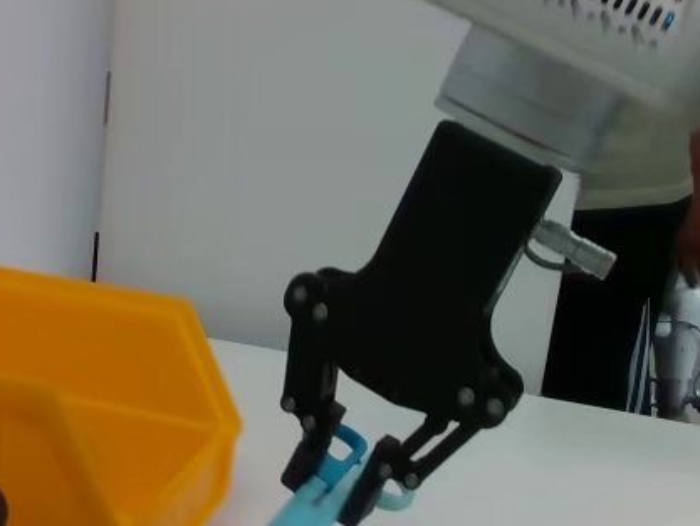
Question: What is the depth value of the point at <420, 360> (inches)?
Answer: 13.5 in

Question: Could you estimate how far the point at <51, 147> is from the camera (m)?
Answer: 0.797 m

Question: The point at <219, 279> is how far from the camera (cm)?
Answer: 88.3 cm

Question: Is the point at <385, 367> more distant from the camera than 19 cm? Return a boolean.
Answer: true

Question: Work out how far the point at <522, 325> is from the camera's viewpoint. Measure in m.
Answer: 0.837 m

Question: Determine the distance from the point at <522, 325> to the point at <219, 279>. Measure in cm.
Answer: 26.1 cm

